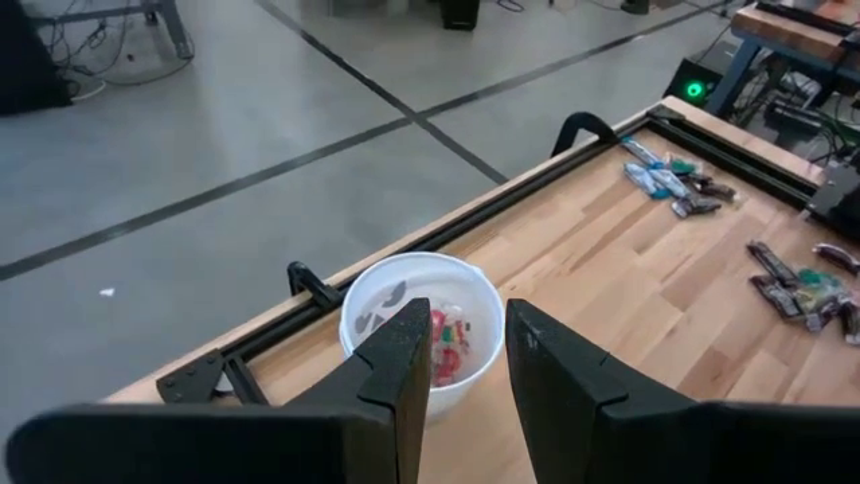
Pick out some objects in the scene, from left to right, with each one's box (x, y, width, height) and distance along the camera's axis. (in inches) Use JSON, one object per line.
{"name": "white plastic bucket", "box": [339, 253, 165, 168], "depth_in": 17.6}
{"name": "green candy packet", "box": [664, 152, 33, 24], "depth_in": 31.0}
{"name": "dark brown candy bar", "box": [671, 196, 51, 22], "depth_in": 27.9}
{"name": "dark brown candy bar", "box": [697, 183, 39, 20], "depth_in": 29.1}
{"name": "dark brown candy bar", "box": [747, 241, 53, 47], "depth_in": 25.8}
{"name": "dark brown candy bar", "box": [750, 276, 54, 44], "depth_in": 23.0}

